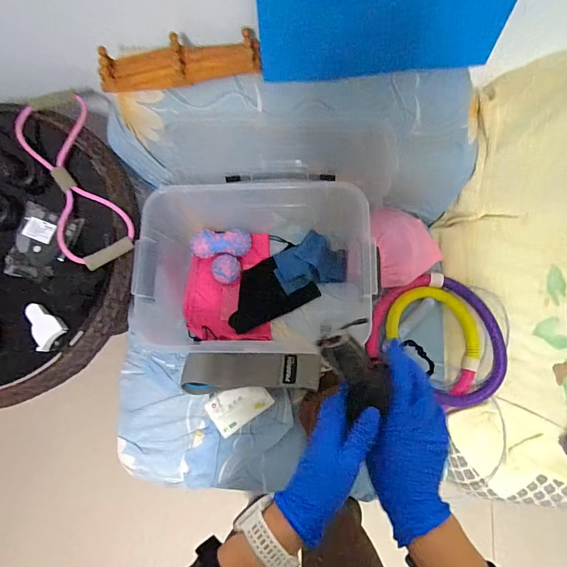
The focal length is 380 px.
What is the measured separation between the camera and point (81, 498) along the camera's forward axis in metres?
1.464

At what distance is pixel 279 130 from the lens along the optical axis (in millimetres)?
751

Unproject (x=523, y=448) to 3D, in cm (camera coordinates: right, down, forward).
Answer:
(52.8, 36.4, 83.4)

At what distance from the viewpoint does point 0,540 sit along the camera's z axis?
1307 mm

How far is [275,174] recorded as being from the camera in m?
0.845

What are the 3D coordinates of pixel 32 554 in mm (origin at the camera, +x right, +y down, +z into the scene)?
(-898, 971, 1358)

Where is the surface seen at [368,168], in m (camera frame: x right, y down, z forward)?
(0.180, -0.244, 0.808)

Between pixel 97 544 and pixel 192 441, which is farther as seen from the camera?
pixel 97 544

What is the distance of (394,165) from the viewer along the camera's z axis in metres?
0.790

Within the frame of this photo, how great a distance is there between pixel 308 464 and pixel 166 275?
661mm

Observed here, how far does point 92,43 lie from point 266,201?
59.47 inches

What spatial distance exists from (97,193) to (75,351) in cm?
31.5

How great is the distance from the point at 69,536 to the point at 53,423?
429 millimetres

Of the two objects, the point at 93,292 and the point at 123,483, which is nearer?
the point at 93,292

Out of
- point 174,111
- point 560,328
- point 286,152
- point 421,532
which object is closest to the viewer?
point 421,532

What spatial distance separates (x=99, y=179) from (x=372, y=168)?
567 mm

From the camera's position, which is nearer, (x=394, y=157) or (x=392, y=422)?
(x=392, y=422)

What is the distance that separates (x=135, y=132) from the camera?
0.766m

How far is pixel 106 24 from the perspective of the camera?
1781 millimetres

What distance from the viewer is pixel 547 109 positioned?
0.703m

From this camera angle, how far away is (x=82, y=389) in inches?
58.84

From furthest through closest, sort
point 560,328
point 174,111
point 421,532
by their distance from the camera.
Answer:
point 560,328
point 174,111
point 421,532

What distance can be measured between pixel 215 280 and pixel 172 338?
18.1 cm
